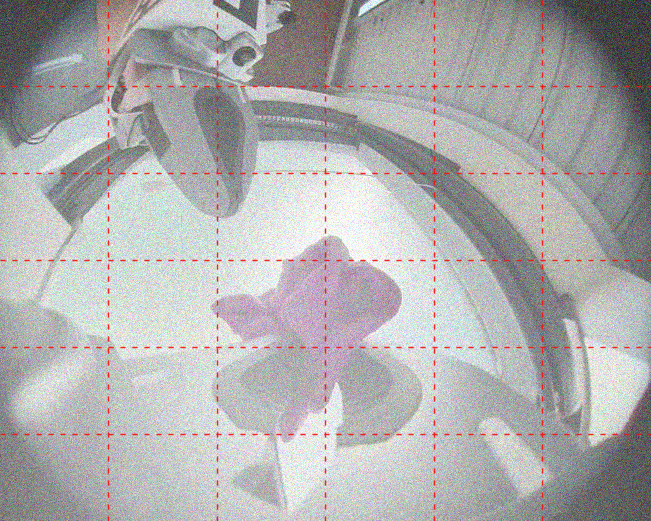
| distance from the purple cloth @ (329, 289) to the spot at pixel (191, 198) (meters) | 0.100 |
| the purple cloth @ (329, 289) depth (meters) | 0.091 |
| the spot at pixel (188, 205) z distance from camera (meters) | 0.197 |
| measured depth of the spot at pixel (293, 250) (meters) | 0.176 |
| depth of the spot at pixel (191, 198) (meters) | 0.073 |
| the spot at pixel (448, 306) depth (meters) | 0.167 |
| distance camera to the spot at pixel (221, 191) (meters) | 0.078 |
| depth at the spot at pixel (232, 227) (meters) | 0.183 |
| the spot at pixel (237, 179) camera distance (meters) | 0.088 |
